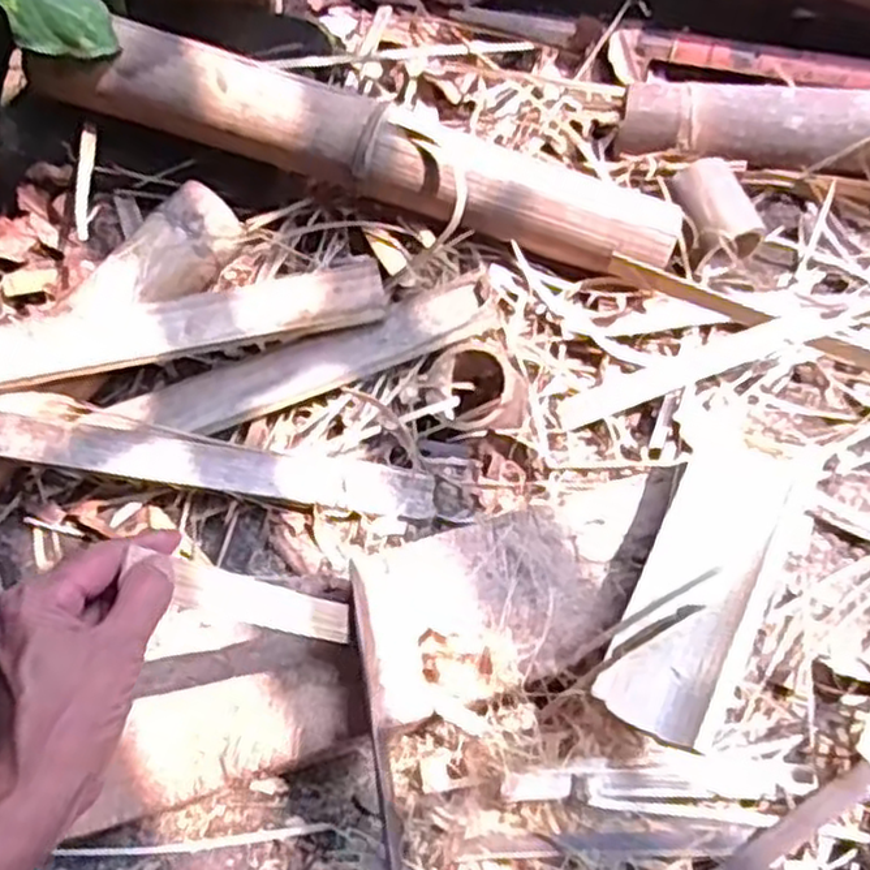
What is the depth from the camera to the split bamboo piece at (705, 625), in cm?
61.9
